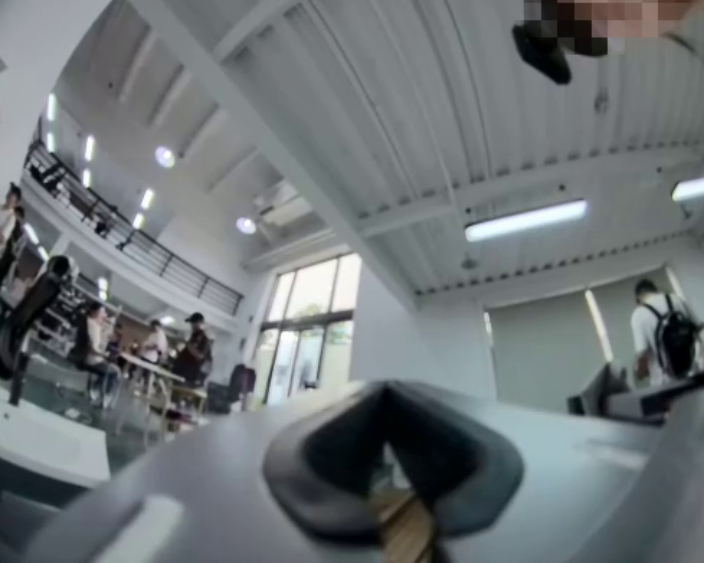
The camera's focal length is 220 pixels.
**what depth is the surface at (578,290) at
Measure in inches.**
89.2in

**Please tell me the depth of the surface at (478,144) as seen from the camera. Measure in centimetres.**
137.4cm

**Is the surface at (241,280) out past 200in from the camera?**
yes

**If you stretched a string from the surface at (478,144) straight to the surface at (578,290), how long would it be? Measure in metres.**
2.884m

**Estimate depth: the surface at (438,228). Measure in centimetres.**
225.6cm

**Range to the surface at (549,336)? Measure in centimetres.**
235.9cm

